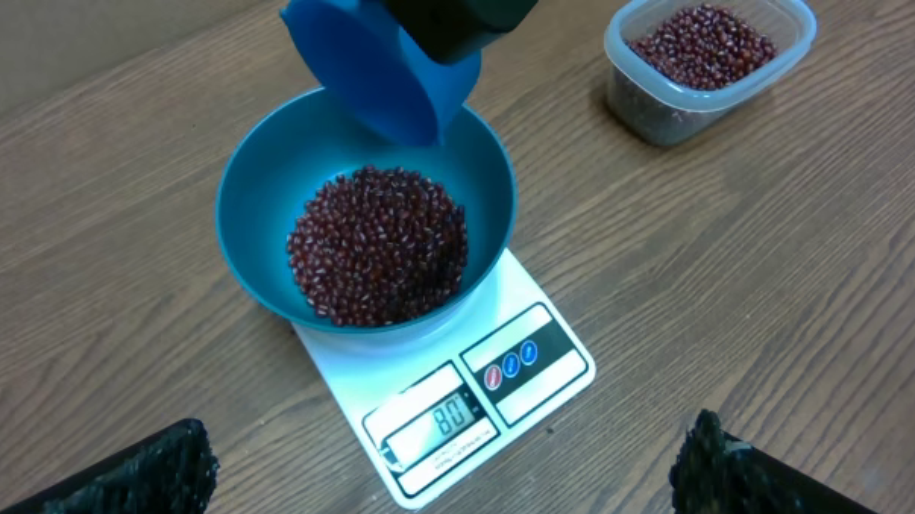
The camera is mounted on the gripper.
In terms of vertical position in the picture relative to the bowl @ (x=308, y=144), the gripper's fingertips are further down.
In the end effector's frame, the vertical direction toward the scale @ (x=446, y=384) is down.
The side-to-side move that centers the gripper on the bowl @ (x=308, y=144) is 10 cm to the left.
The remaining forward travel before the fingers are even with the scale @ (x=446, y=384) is 18 cm.
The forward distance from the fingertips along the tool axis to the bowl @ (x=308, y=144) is 26 cm.
